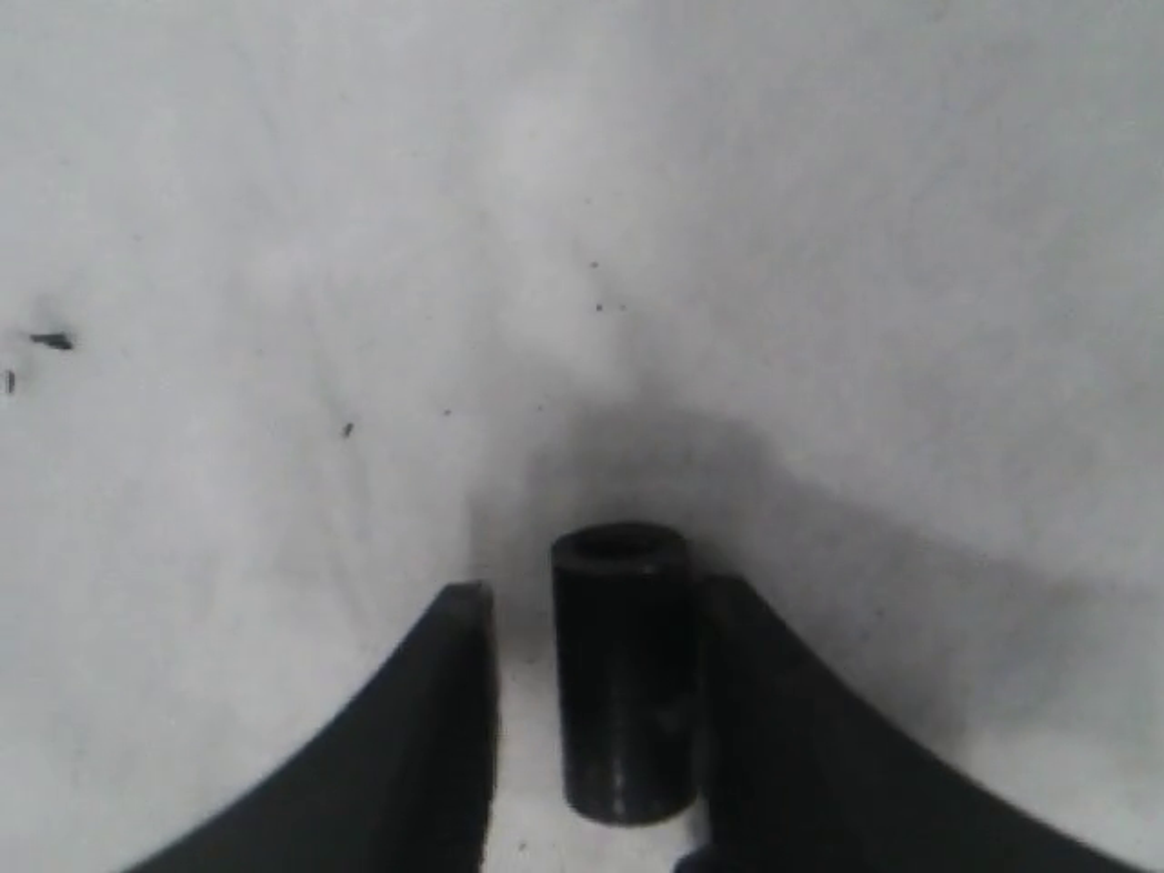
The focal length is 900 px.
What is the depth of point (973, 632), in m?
0.119
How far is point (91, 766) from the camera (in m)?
0.145
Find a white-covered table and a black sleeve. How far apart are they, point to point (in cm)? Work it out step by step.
White-covered table: pixel (821, 219), depth ~ 11.4 cm
Black sleeve: pixel (624, 701), depth ~ 10.6 cm
Offset in the image plane ~ 6.3 cm
Depth offset = 11.4 - 10.6 = 0.8 cm
Straight-line distance = sqrt(offset in the image plane**2 + depth offset**2) = sqrt(6.3**2 + 0.8**2) = 6.4 cm
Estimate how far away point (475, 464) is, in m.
0.127
